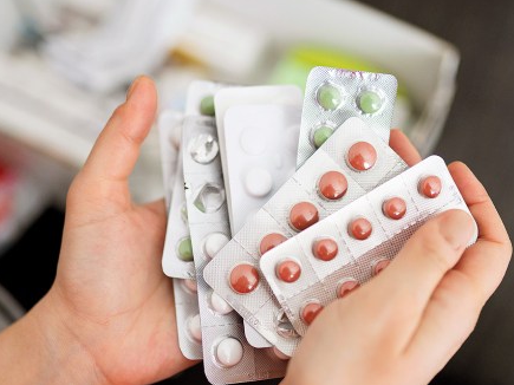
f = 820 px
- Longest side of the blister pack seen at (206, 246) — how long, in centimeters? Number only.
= 10
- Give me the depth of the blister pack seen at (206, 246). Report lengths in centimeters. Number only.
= 32
